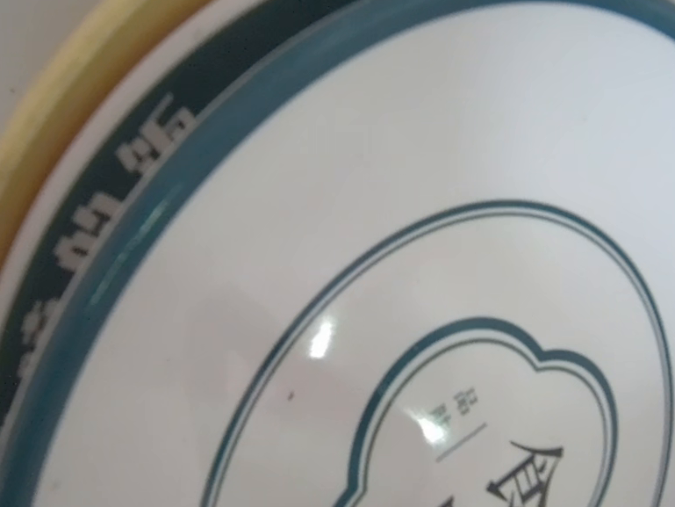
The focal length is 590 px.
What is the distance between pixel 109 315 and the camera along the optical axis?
0.234 feet

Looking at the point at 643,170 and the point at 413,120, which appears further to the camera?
the point at 643,170

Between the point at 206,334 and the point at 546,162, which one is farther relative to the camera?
the point at 546,162

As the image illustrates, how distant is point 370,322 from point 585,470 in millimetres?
64

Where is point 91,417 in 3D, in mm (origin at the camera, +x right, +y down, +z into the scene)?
(-30, 19, 72)

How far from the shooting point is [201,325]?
78 mm

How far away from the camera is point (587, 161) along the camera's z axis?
10.6cm

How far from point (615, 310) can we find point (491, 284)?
0.108ft

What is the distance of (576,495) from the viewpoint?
0.121m

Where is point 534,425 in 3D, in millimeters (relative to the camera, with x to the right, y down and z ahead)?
(39, 32, 114)

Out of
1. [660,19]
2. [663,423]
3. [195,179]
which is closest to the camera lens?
[195,179]

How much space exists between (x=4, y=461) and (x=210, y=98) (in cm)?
4.8

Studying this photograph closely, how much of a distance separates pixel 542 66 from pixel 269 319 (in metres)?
0.056

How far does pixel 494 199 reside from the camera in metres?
0.100

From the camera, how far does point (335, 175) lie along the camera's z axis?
0.273ft

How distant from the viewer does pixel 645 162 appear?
0.111 metres

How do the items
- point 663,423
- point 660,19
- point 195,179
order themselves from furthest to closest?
point 663,423
point 660,19
point 195,179

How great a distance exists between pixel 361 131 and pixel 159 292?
0.034m

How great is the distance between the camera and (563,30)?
94 mm

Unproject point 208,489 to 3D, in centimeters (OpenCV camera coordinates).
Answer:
(-1.8, 3.2, 8.2)

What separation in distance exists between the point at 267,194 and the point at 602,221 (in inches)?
2.67

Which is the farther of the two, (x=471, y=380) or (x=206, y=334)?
(x=471, y=380)

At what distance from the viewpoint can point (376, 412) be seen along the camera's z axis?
0.316 ft
